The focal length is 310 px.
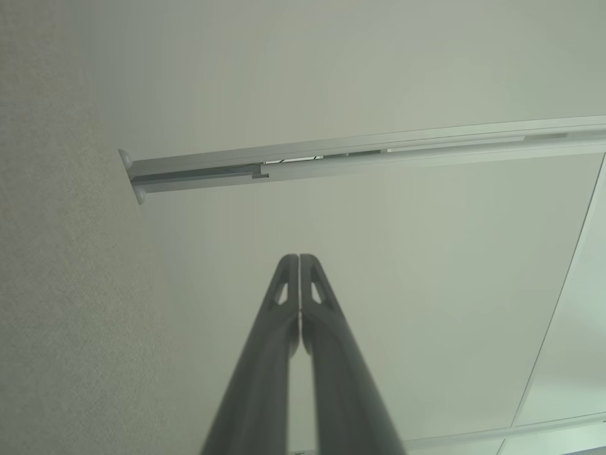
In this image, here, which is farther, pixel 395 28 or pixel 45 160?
pixel 395 28

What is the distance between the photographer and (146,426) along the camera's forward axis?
11.99 inches

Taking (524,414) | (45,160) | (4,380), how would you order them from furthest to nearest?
(524,414) → (45,160) → (4,380)

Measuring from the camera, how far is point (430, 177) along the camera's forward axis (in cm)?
69.9

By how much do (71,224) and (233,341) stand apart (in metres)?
0.68

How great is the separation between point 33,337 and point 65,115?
16.8cm

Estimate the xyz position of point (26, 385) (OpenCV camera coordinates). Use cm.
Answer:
(-16.2, 9.3, 17.0)

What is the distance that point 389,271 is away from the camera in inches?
31.34

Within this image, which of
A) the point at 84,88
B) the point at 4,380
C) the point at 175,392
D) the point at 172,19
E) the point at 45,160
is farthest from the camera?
the point at 172,19

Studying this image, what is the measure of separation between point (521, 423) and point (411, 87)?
1.41 metres

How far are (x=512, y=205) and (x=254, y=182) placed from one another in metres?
0.63

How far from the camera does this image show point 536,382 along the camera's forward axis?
107.6 centimetres

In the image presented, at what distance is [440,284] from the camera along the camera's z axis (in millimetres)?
832

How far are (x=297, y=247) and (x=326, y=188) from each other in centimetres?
15.7

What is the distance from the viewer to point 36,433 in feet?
0.56

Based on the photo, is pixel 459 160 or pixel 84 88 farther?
pixel 459 160

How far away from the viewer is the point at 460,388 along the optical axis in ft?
3.40

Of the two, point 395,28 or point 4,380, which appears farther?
point 395,28

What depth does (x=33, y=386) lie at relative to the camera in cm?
17.4

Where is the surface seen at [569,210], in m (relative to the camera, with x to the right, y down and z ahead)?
(0.687, -0.044, 0.775)

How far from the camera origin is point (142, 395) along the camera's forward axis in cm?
30.3

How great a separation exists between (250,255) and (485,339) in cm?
78.3

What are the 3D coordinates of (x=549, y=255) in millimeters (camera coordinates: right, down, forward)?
(682, 77, 830)
